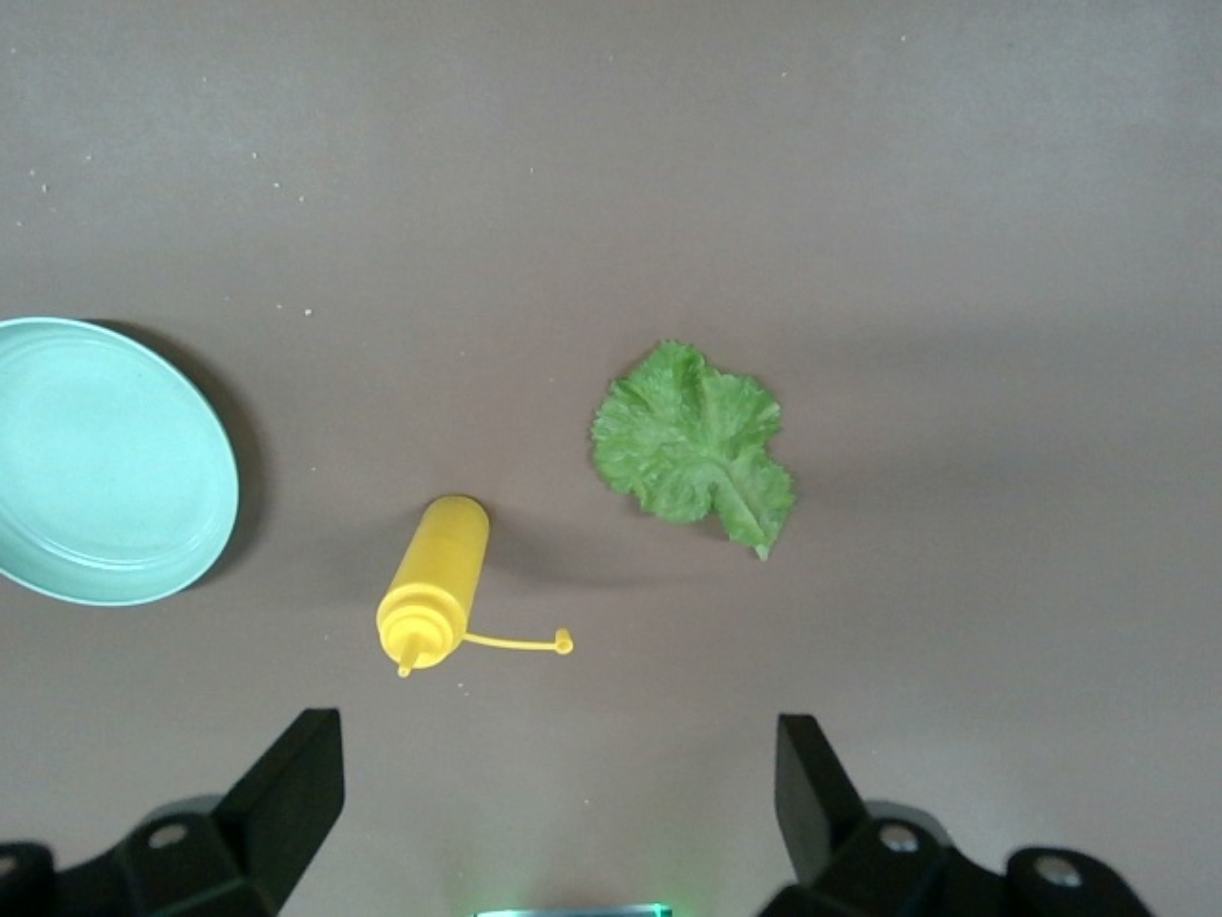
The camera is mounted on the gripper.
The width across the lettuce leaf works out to 0.15 metres.
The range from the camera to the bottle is 0.40 metres.
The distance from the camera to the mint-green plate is 0.50 metres.
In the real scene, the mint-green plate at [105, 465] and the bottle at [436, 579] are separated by 0.28 metres, point to point.
